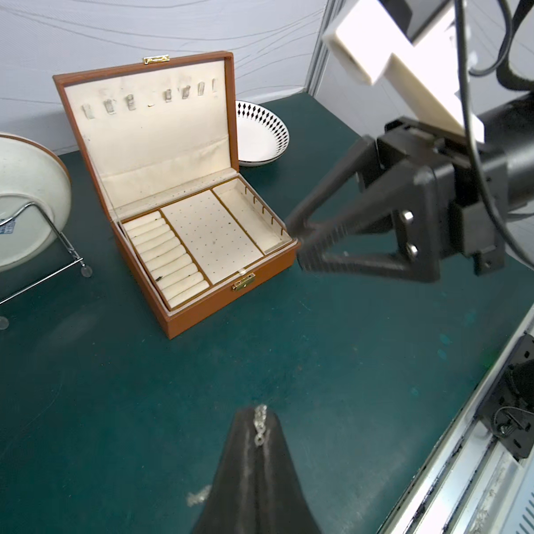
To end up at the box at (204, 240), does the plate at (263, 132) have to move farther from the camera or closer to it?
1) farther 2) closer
2
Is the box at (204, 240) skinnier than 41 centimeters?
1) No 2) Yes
2
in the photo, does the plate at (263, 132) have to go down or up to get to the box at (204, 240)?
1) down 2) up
1
